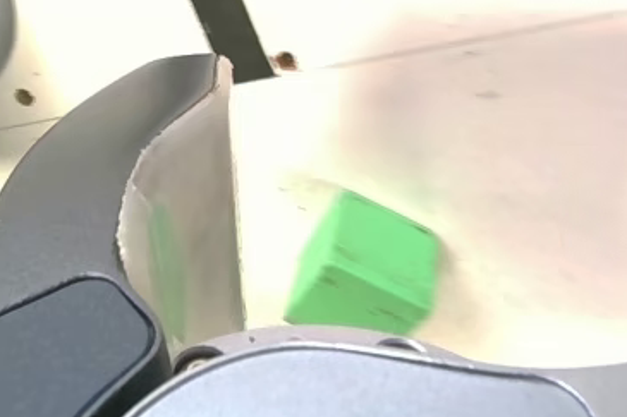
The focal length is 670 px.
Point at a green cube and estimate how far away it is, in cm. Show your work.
Location: (368, 261)
Opposite edges: (302, 252), (435, 287)
Apparent size = sqrt((435 - 302)**2 + (287 - 252)**2) = 138 px
Physical size ~ 5.0 cm
Depth = focal length * physical size / apparent size = 670 * 5.0 / 138 = 24.3 cm
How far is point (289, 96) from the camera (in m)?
0.24
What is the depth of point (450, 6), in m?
0.21
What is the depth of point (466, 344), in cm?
28.9
